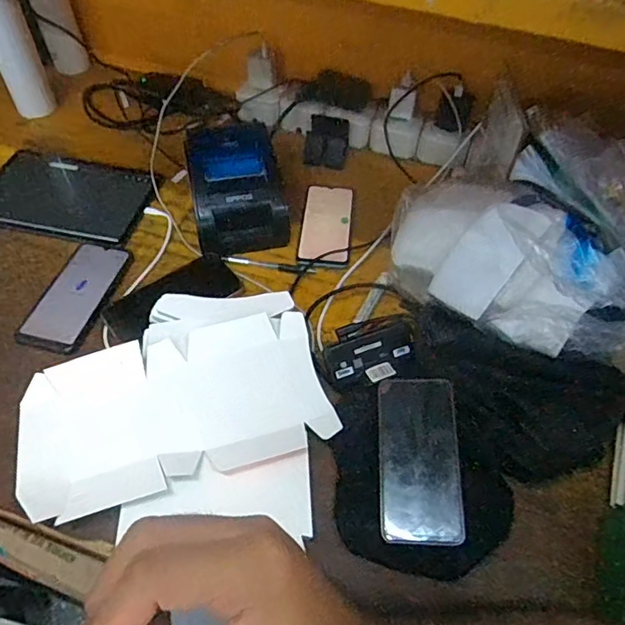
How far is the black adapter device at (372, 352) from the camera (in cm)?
58.8
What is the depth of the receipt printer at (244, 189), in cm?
72.6
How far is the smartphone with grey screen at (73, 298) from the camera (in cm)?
66.5
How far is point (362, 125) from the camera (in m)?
0.836
